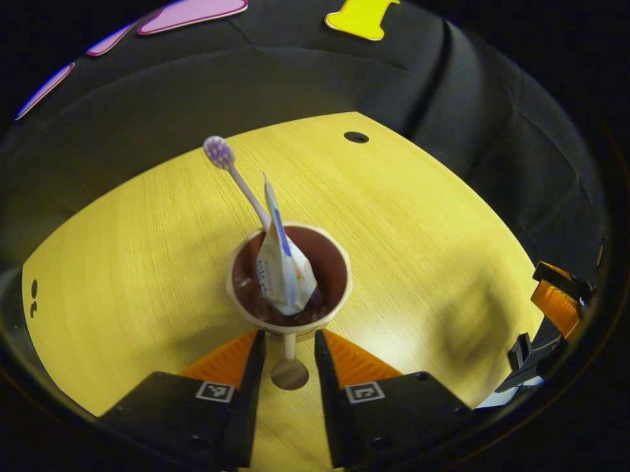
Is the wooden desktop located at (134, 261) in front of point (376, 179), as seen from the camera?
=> Yes
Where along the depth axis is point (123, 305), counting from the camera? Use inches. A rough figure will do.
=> 7 inches
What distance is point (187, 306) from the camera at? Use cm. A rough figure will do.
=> 19 centimeters
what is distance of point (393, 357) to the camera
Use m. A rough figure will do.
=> 0.18 meters
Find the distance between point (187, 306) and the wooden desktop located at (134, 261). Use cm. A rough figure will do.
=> 11 centimeters
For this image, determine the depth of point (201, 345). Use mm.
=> 169 millimeters
